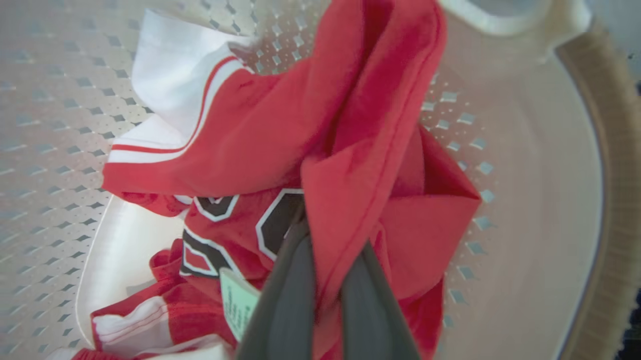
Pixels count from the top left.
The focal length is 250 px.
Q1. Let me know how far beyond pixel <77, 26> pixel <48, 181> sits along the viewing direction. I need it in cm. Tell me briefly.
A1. Looks like 2.8 centimetres.

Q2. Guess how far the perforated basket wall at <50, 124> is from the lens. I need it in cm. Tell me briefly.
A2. Roughly 11.6 centimetres from the viewpoint.

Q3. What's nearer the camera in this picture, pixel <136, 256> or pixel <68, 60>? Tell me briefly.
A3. Looks like pixel <68, 60>.

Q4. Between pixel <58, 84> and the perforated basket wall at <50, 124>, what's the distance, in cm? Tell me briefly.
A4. ~2.2 centimetres

